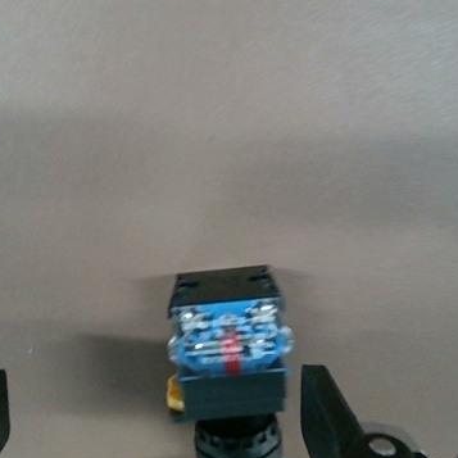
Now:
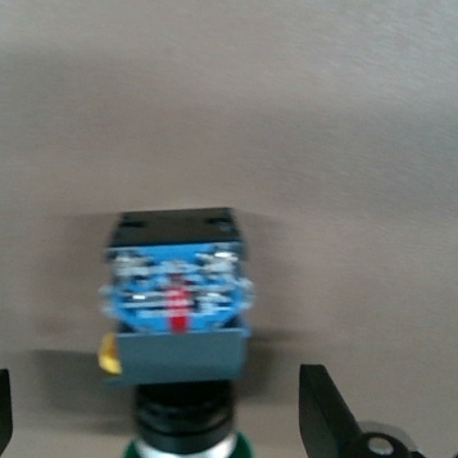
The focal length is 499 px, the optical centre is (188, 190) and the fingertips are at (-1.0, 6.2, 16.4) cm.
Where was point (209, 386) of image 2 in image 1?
[260, 419]
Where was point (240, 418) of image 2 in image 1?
[285, 445]
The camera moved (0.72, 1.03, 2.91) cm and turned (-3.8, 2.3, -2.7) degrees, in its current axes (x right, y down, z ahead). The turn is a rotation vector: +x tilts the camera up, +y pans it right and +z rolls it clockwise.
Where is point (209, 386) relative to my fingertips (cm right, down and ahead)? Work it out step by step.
In image 1: (260, 419)
Lens distortion: small
With the camera's turn undone = (260, 419) rotated by (3.8, -2.3, 2.7) degrees = (228, 382)
Shift in x = 228 - 209 = 19 px
Pixels from centre = 228 - 188 = 40 px
Depth = (focal length * move right - pixels from centre * move ahead) / shift = (499 * 0.72 - 40 * 2.91) / 19 = (359.28 - 116.4) / 19 = 242.88 / 19 = 12.8 cm
Right of the camera = (x - centre x) * depth / focal length = (209 - 188) * 12.8 / 499 = 0.5 cm
Down from the camera = (y - centre y) * depth / focal length = (386 - 190) * 12.8 / 499 = 5.0 cm
Offset = (right, down, depth) - fingertips = (0.5, 5.0, 12.8) - (-1.0, 6.2, 16.4) = (1.5, -1.2, -3.6) cm
Between the fingers? maybe
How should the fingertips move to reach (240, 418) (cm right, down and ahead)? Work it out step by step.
In image 1: (285, 445)
Lens distortion: small
With the camera's turn undone = (285, 445) rotated by (3.8, -2.3, 2.7) degrees = (251, 407)
Shift in x = 251 - 240 = 11 px
Pixels from centre = 251 - 188 = 63 px
Depth = (focal length * move right - pixels from centre * move ahead) / shift = (499 * 0.72 - 63 * 2.91) / 11 = (359.28 - 183.33) / 11 = 175.95 / 11 = 16.0 cm
Right of the camera = (x - centre x) * depth / focal length = (240 - 188) * 16.0 / 499 = 1.7 cm
Down from the camera = (y - centre y) * depth / focal length = (418 - 190) * 16.0 / 499 = 7.3 cm
Offset = (right, down, depth) - fingertips = (1.7, 7.3, 16.0) - (-1.0, 6.2, 16.4) = (2.7, 1.1, -0.4) cm
Between the fingers? maybe
